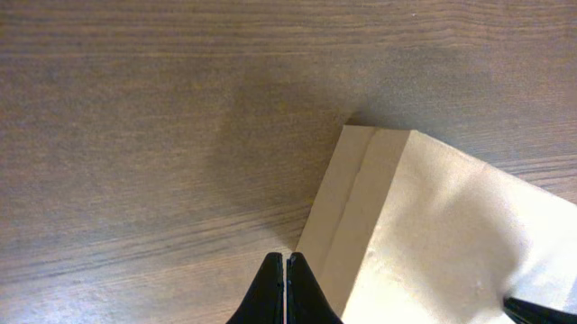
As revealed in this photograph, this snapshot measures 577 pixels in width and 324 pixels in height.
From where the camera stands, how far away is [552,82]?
328 mm

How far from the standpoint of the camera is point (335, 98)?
10.70 inches

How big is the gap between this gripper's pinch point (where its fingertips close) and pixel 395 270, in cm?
12.5

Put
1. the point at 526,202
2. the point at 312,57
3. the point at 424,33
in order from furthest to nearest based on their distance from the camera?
the point at 424,33, the point at 312,57, the point at 526,202

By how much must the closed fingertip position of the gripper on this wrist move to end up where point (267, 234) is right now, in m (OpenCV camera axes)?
(-0.020, 0.034, 0.180)

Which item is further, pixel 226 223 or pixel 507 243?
pixel 226 223

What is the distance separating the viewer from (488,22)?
298 mm

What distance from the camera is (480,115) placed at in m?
0.31

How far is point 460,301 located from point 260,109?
0.21 metres

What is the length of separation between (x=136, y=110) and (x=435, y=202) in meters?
0.23

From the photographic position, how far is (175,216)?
253 mm

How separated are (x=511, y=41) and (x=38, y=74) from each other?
17.23 inches

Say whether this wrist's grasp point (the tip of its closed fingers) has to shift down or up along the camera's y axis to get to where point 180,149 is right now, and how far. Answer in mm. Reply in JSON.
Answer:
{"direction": "up", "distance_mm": 45}

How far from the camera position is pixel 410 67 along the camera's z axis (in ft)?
0.94

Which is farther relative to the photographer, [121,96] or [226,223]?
[226,223]

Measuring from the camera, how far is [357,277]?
0.18 metres

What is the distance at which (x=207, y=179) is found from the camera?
0.26 m

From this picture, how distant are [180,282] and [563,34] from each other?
478 mm

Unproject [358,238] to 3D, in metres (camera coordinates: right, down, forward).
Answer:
(0.046, 0.051, 0.195)

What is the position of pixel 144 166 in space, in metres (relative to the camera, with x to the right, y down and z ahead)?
(-0.120, 0.003, 0.241)

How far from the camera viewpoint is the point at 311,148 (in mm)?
273

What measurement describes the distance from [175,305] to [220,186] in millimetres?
117

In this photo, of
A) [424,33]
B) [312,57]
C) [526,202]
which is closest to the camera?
[526,202]

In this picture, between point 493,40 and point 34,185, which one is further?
point 493,40

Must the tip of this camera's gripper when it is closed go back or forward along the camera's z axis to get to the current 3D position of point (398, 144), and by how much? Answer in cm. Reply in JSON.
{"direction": "forward", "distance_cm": 9.4}

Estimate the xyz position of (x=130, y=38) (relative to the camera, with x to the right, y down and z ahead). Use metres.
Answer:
(-0.124, -0.097, 0.226)

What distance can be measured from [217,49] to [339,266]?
0.642 feet
